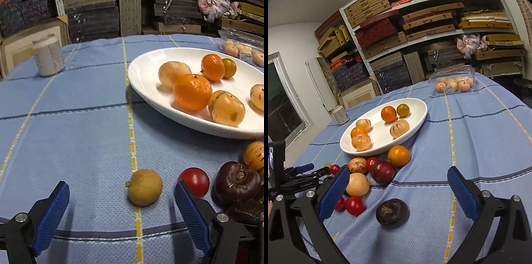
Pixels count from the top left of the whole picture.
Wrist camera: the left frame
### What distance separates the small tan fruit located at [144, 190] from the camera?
roughly 11.9 centimeters

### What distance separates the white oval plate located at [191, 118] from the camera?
roughly 14.7 centimeters

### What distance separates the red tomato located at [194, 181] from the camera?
roughly 12.0 centimeters

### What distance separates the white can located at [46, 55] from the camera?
roughly 30.3 centimeters

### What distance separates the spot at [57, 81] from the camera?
roughly 31.0 centimeters

